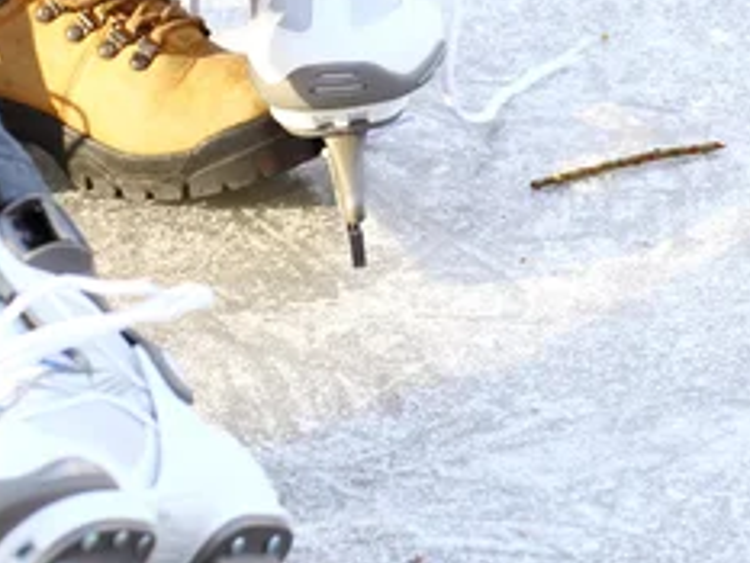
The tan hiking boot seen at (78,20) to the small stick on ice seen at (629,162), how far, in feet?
The distance is about 1.0 feet.
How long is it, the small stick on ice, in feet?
Estimated 0.3 feet.
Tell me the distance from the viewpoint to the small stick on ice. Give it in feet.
The depth is 6.4 feet.
